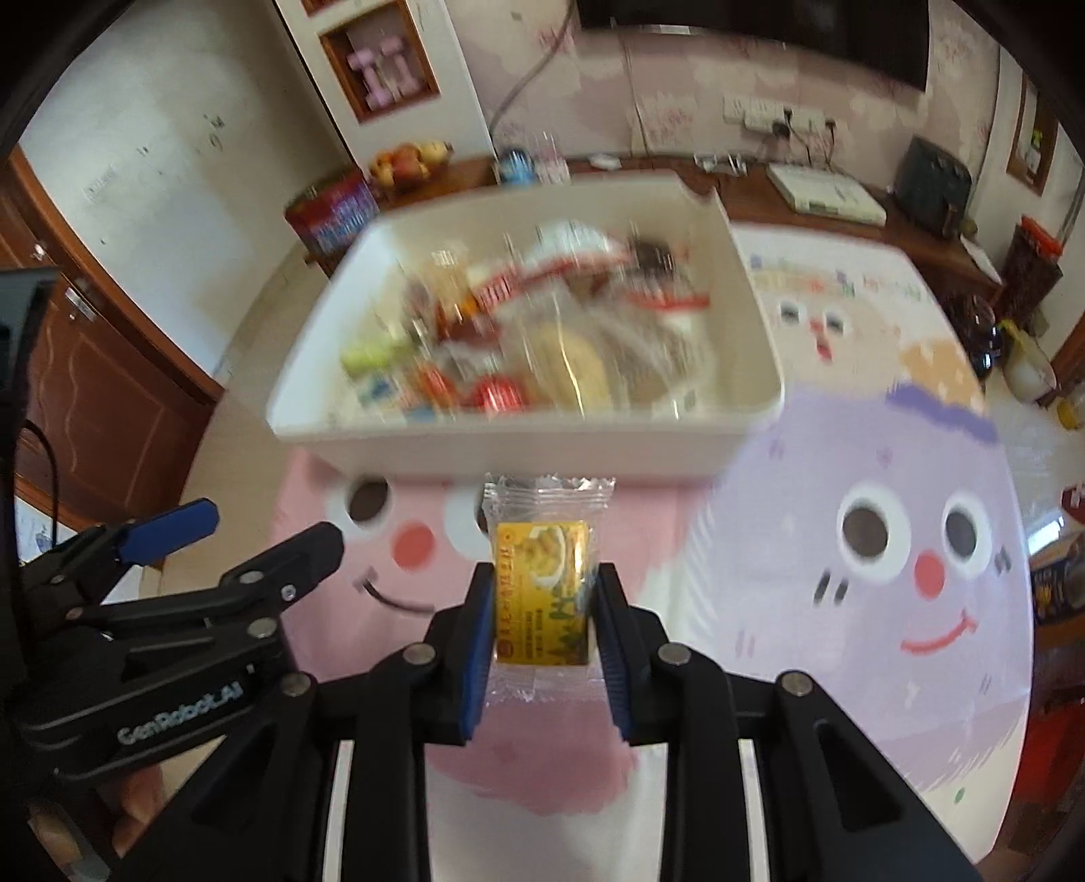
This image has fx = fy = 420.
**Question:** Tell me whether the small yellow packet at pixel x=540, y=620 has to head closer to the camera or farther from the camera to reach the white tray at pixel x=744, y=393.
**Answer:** Farther

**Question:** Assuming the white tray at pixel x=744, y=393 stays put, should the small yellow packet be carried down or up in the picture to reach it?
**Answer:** Up

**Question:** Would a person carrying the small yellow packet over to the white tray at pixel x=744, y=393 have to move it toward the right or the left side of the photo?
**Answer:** Right

